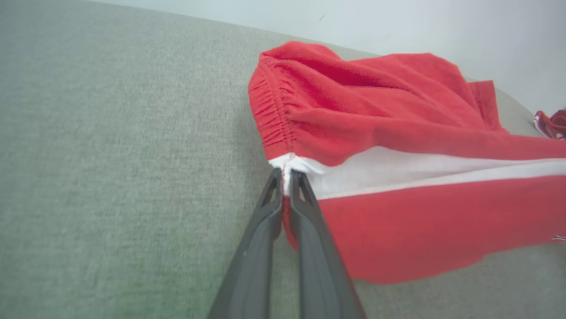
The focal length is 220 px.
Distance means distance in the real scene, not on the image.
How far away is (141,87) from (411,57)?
260 mm

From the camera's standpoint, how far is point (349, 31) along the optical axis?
502 millimetres

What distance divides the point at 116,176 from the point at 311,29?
1.698 feet

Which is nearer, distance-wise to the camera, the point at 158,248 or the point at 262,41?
the point at 158,248

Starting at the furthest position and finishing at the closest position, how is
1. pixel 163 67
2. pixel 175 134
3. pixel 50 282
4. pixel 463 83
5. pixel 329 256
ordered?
pixel 463 83, pixel 163 67, pixel 175 134, pixel 50 282, pixel 329 256

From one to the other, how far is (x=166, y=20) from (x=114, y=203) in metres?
0.24

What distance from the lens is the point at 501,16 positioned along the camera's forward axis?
51.8cm

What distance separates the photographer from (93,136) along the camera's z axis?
0.12m

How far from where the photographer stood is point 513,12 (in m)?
0.51

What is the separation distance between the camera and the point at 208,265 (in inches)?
4.13

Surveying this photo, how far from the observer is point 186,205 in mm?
117

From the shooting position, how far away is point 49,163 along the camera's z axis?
0.361 ft

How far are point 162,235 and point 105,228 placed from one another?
2.7 centimetres

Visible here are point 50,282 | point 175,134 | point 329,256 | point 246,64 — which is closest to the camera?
point 329,256

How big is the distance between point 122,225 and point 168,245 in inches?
0.99

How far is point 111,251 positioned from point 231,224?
0.187ft

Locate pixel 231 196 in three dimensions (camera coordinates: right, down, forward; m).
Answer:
(-0.030, 0.016, 0.125)

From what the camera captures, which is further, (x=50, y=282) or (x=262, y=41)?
(x=262, y=41)

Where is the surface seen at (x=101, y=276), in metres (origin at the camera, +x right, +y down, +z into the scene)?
(-0.082, 0.048, 0.092)

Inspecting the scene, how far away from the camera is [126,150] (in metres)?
0.12

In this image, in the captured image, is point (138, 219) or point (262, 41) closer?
point (138, 219)

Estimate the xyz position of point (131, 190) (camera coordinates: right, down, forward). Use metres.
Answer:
(-0.082, 0.011, 0.113)

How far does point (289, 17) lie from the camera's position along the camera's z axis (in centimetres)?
46.2
